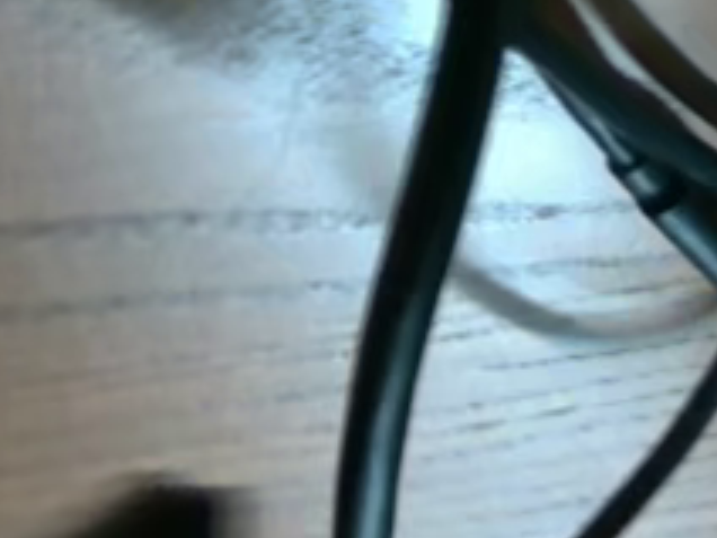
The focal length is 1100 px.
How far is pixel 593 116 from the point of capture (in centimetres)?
13.0

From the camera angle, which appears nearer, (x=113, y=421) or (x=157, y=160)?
(x=157, y=160)

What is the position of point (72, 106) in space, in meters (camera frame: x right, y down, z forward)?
(-0.031, -0.018, 0.128)

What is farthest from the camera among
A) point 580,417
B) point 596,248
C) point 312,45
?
point 580,417

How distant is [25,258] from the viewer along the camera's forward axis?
0.470 ft

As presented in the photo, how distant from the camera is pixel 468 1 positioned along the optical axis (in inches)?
4.61

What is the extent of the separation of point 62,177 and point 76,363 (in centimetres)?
3.2

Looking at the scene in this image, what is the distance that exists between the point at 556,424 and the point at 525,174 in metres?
0.051

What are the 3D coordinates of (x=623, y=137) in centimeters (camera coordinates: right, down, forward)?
(3.3, -1.6, 13.2)

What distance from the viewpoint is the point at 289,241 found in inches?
5.64

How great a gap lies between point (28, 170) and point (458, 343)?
62 millimetres

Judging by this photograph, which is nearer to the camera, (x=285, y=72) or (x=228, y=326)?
(x=285, y=72)

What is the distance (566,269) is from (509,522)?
0.190 feet

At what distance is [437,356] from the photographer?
0.526 feet

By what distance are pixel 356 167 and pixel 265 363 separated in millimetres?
37

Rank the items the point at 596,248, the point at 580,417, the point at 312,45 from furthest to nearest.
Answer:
the point at 580,417, the point at 596,248, the point at 312,45

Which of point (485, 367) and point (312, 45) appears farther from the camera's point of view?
point (485, 367)

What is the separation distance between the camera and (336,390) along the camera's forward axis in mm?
163

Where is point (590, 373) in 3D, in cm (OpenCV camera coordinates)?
(3.5, 1.6, 16.4)

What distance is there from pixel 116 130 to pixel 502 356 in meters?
0.064

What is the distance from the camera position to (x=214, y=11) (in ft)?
0.395

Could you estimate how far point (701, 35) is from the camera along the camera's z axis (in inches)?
4.90

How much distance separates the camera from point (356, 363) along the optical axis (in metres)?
0.157
